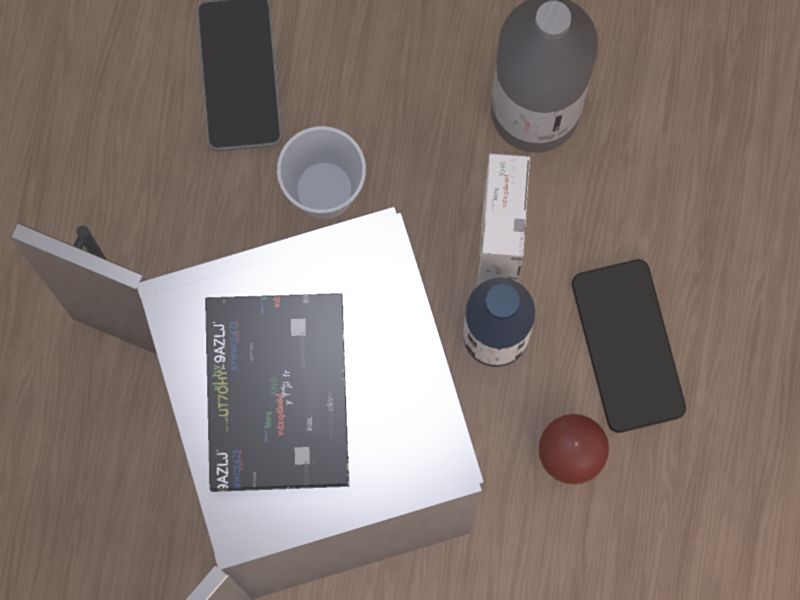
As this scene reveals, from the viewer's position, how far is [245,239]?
2.453 m

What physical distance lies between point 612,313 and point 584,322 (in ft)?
0.093

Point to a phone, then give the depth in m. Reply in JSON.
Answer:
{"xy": [239, 74], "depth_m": 2.474}

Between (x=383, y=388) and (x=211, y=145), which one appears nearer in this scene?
(x=383, y=388)

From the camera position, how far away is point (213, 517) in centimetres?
201.4

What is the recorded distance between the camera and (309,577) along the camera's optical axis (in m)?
2.341

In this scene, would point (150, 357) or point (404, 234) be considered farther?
point (150, 357)

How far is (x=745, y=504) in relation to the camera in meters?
2.405

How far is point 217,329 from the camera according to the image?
2.021 metres

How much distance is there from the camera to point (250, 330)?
202.0 centimetres

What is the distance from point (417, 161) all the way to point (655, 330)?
284mm

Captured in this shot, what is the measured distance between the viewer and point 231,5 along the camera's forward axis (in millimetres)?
2487

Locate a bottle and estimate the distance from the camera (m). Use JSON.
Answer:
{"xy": [498, 321], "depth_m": 2.276}

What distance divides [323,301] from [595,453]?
43.7 cm

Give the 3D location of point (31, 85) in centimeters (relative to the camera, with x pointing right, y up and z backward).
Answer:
(-36.2, 21.1, -248.1)

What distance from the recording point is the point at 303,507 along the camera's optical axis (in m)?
2.015

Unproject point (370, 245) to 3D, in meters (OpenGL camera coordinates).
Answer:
(-0.024, 0.044, -2.053)

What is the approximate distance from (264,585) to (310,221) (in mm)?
380
